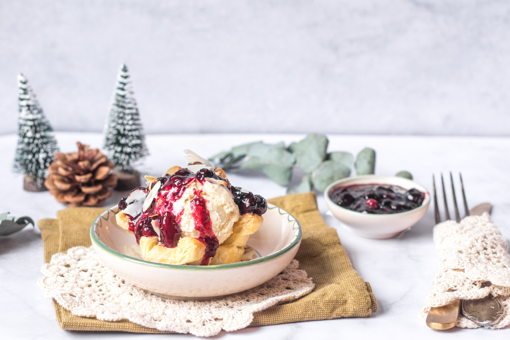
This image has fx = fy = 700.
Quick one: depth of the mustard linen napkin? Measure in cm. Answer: about 63.5 centimeters
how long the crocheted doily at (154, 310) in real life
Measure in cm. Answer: about 21.3 centimeters
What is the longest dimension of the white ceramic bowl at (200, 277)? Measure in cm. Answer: about 14.6 centimeters
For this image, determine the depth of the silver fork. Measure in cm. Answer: about 54.2 centimeters
